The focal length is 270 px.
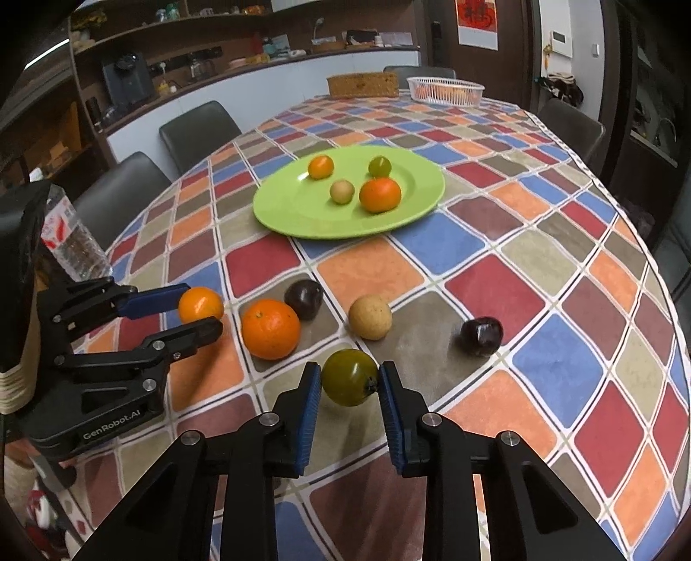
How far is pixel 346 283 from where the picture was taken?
20.7cm

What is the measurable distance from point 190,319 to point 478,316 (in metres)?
0.20

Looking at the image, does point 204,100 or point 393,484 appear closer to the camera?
point 393,484

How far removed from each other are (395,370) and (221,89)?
1.50 metres

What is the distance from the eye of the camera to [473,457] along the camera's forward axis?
62mm

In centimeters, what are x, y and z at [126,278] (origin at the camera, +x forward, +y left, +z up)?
(26.6, 30.1, 2.5)

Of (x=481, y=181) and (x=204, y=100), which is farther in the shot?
(x=204, y=100)

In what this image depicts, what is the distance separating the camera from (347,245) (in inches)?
9.26

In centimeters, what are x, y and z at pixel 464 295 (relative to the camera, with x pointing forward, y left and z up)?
(18.7, -8.6, 0.1)

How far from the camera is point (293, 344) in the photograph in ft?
0.54

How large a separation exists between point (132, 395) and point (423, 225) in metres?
0.26

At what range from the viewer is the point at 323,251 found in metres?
0.23

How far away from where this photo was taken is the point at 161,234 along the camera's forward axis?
31.7 cm

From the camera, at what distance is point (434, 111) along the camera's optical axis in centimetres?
55.3

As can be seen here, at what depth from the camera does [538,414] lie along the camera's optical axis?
0.12 meters

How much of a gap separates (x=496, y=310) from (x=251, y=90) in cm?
165.1

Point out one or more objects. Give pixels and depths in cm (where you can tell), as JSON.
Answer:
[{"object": "clear water bottle", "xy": [76, 242]}, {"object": "olive-green fruit", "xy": [349, 376], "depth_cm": 11.3}]

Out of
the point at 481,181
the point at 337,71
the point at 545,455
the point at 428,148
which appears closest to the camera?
the point at 545,455
